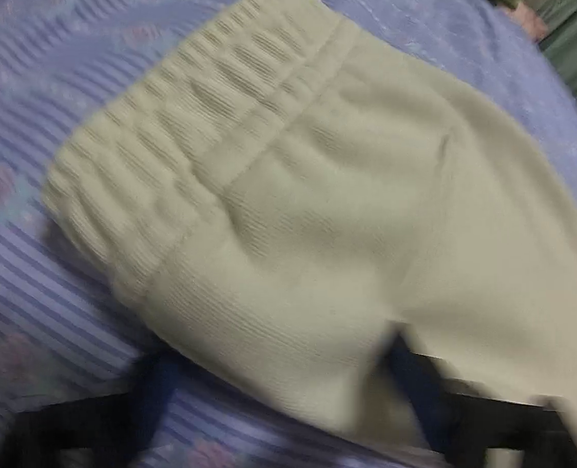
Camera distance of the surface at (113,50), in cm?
around 13 cm
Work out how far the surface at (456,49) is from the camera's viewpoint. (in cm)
around 25 cm
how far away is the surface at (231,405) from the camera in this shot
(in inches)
around 4 in
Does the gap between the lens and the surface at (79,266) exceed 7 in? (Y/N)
N
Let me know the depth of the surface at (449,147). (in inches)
around 6 in
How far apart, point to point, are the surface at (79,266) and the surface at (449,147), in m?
around 0.18 m
